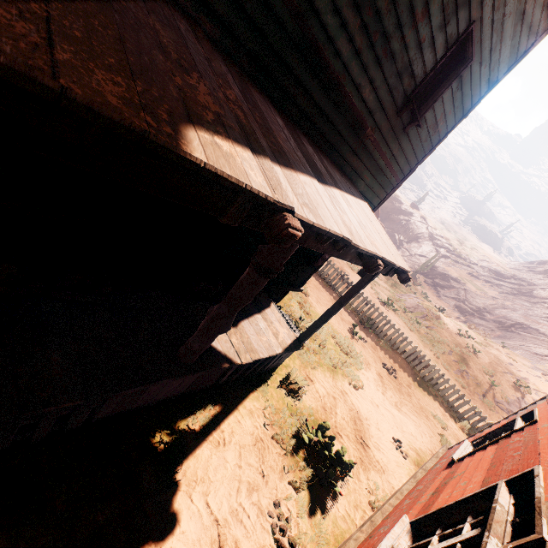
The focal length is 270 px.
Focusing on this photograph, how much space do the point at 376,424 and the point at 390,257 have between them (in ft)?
18.8

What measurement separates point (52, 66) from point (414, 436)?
1013 cm

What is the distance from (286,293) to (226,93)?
6.98 metres

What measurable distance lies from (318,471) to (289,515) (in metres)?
0.94

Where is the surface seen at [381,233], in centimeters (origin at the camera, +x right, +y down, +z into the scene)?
(184, -70, 469)

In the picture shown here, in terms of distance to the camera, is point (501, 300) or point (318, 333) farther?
point (501, 300)

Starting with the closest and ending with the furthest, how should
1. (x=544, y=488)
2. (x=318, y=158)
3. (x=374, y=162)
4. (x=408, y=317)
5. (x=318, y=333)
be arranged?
(x=544, y=488), (x=318, y=158), (x=374, y=162), (x=318, y=333), (x=408, y=317)

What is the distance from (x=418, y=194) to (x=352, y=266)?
226ft

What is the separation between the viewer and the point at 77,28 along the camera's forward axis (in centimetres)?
98

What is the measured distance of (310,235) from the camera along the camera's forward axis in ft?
8.22

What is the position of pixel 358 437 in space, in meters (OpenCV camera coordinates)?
(2.02, 3.93, 6.57)

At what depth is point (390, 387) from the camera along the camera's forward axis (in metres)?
9.97

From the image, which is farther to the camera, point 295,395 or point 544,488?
point 295,395

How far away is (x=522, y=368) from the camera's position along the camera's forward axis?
19734mm

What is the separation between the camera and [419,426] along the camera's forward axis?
28.1 ft

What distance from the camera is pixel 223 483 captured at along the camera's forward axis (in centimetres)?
386

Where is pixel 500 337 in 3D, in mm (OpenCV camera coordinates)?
(25533, 7192, 30891)

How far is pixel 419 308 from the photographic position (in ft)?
71.3

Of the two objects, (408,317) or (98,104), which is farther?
(408,317)

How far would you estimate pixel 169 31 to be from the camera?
1.79 metres

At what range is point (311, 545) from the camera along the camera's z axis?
13.2ft

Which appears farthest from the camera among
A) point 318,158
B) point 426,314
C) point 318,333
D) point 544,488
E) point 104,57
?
point 426,314

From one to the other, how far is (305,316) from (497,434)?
18.4 feet
